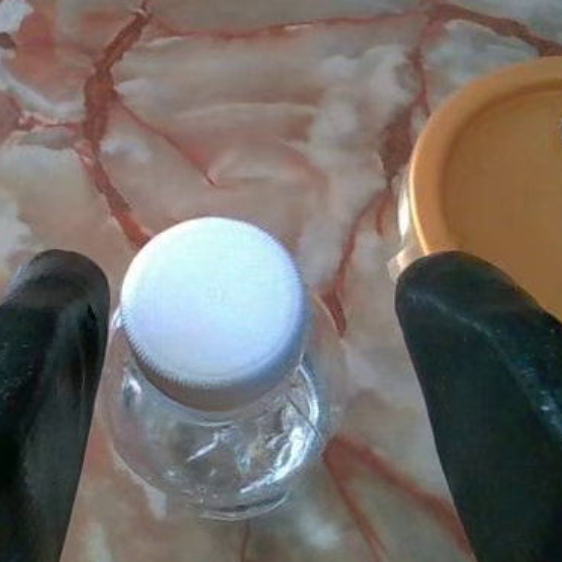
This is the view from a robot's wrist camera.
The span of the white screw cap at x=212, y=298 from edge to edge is 2.8 centimeters.
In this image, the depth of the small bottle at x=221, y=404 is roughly 9.1 centimeters.
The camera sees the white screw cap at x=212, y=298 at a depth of 9.4 centimeters.
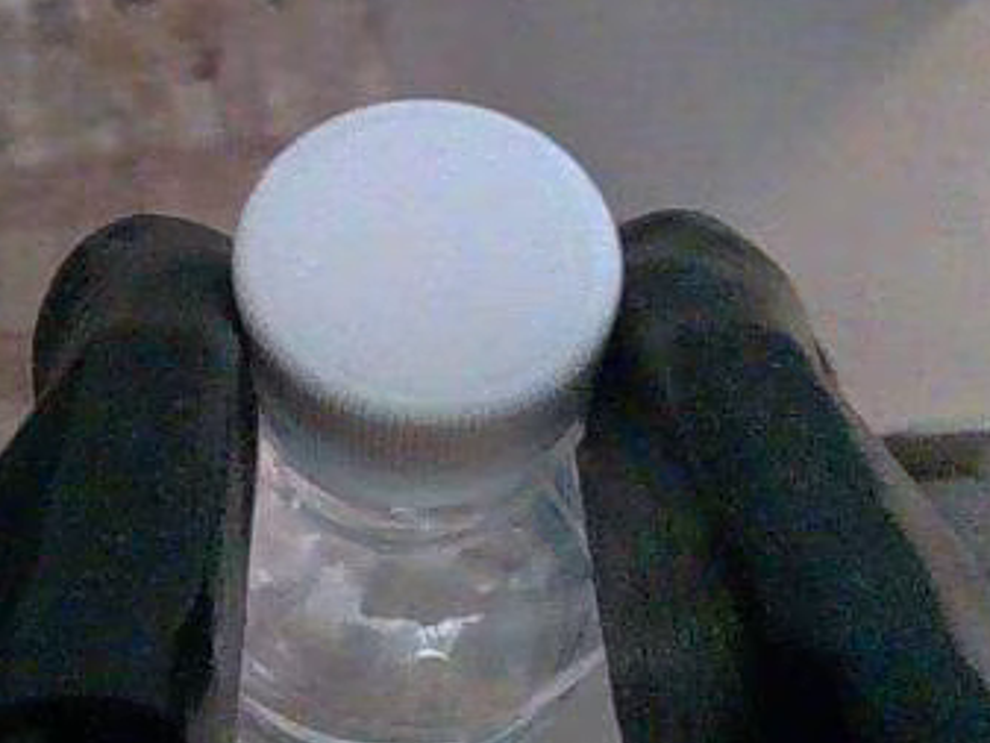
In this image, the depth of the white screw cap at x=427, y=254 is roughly 8.4 centimeters.
